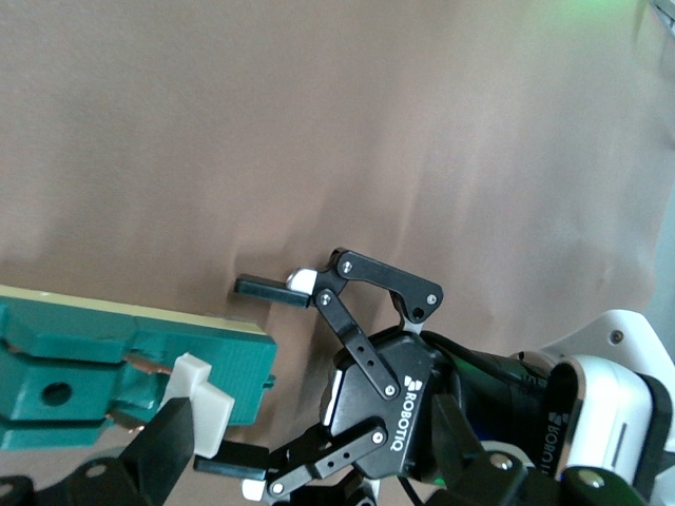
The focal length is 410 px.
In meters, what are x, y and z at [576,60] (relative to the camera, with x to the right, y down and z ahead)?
(0.208, -0.171, 0.356)

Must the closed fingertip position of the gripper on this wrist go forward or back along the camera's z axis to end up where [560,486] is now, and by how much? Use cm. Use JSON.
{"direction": "back", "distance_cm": 6.5}

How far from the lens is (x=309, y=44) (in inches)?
8.51

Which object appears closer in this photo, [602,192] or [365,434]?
[365,434]

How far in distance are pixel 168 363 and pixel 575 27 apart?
406 millimetres

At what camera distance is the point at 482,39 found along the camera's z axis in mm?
288

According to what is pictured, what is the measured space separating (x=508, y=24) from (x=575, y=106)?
0.118 metres

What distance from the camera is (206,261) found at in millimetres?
206

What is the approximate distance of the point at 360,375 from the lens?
0.202m

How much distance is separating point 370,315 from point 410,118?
5.22 inches

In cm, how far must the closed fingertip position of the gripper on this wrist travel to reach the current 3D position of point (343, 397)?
4.2

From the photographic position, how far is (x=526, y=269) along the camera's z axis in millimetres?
373

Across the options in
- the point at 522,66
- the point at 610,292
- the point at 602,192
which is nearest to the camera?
the point at 522,66

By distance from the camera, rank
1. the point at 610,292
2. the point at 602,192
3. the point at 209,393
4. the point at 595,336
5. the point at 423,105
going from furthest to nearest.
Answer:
1. the point at 610,292
2. the point at 602,192
3. the point at 423,105
4. the point at 595,336
5. the point at 209,393

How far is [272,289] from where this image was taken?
0.197 meters

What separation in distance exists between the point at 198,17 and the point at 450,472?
208 mm

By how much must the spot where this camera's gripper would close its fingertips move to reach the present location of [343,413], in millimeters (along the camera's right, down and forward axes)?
(12, 20, 39)

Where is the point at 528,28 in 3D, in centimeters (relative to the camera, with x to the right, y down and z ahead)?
(14.6, -17.5, 31.3)

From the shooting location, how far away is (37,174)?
0.530 feet

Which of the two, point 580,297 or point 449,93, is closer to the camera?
point 449,93

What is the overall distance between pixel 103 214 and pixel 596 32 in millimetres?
427

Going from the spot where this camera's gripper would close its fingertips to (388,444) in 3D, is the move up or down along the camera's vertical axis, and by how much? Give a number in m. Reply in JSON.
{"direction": "down", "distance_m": 0.036}

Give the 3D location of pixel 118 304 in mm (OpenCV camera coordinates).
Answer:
(-100, 22, 184)

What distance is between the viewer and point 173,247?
0.643 ft

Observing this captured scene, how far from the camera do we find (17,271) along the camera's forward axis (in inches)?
6.44

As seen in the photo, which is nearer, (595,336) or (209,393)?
(209,393)

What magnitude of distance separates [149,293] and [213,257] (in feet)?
0.113
